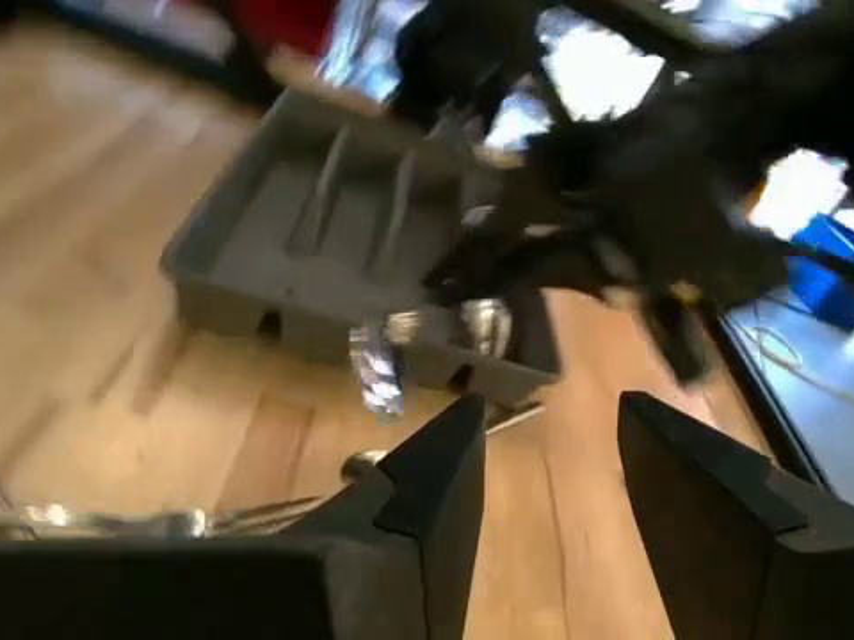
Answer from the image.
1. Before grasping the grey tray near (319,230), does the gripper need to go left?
yes
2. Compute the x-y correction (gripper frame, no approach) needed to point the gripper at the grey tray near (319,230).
The in-plane displacement from the gripper axis to the grey tray near (319,230) amounts to 6.4 inches to the left and 1.5 inches down.
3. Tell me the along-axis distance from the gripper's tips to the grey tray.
Along the tool axis, the grey tray sits beyond the tool tip by 14.5 inches.
